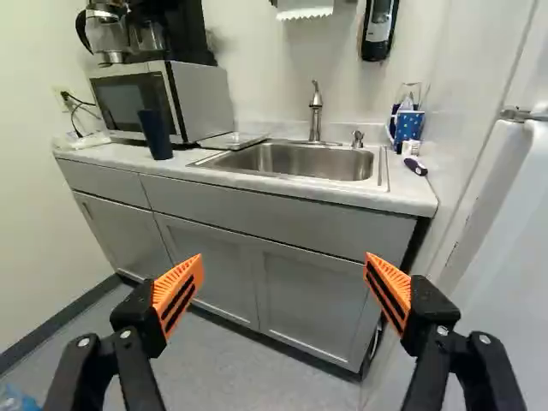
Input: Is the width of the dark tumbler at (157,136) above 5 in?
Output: Nope.
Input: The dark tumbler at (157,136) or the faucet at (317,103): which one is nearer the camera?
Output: dark tumbler
